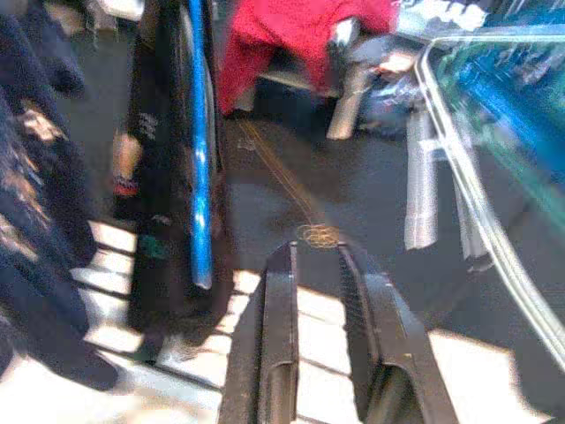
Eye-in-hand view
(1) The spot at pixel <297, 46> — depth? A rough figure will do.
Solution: About 109 centimeters.
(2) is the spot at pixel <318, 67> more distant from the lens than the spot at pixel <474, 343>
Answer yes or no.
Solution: Yes.
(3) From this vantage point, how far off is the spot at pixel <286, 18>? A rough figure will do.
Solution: About 112 centimeters.
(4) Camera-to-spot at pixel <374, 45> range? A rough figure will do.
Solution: About 114 centimeters.
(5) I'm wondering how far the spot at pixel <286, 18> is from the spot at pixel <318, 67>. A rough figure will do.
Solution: About 19 centimeters.
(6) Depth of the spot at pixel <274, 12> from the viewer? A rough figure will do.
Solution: About 112 centimeters.
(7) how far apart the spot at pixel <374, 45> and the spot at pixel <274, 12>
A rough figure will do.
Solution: About 33 centimeters.
